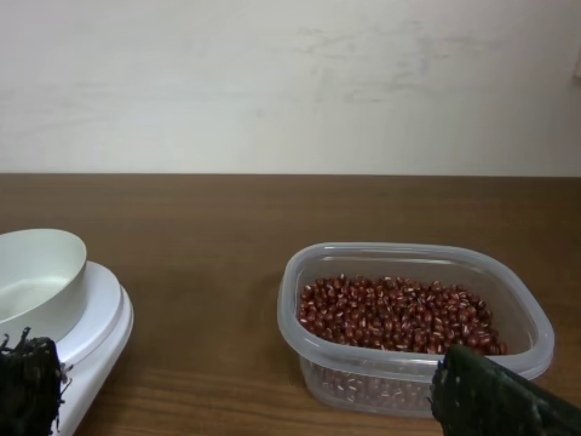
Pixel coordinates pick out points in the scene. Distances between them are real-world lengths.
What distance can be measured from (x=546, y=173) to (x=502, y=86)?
15.5cm

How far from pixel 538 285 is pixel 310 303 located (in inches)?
9.43

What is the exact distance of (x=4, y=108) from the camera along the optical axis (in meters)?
0.59

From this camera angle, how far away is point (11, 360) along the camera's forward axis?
0.07 m

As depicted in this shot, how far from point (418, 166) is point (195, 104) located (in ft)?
1.14

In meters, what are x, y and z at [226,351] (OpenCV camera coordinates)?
(-0.052, 0.108, 0.314)

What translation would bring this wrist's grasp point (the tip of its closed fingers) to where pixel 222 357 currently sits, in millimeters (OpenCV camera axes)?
(-46, 77, 214)

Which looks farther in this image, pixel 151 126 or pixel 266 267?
pixel 151 126

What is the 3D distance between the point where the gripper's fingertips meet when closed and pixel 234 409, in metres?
0.20

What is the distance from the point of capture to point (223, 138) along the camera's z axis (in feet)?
1.98

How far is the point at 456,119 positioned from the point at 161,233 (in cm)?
43.4

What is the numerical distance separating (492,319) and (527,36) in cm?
40.8

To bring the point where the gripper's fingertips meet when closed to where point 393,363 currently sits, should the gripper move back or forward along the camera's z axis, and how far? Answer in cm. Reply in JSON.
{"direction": "forward", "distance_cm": 12.7}

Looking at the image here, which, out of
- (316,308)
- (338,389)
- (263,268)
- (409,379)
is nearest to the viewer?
(409,379)

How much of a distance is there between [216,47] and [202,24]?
0.03 metres

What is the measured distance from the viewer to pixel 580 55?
52.8cm

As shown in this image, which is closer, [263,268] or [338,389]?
[338,389]

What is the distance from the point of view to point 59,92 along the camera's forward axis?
0.58m

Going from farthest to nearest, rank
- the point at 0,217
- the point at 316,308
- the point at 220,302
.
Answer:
the point at 0,217
the point at 220,302
the point at 316,308

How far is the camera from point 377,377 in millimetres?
221

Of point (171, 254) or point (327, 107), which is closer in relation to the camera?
point (171, 254)

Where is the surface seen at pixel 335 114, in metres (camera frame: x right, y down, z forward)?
(0.064, -0.150, 0.578)

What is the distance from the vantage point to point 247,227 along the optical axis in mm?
485

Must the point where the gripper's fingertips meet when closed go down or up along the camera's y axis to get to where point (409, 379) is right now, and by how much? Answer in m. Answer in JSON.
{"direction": "down", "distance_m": 0.053}

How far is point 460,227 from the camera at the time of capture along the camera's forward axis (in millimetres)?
485

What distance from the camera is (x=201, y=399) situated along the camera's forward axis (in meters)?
0.28

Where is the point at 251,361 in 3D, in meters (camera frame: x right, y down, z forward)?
(-0.032, 0.113, 0.307)
